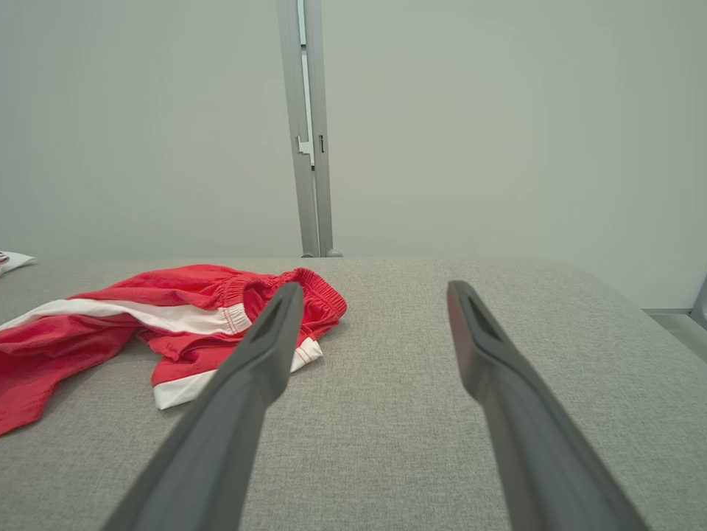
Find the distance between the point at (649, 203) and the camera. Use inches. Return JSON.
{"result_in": 31.2}
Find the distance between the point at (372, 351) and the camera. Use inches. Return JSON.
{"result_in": 12.9}
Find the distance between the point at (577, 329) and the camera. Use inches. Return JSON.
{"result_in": 14.2}
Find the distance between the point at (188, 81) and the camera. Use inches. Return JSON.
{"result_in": 28.2}
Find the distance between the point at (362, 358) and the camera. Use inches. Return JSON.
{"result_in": 12.5}
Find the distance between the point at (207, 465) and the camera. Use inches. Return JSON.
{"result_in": 2.3}
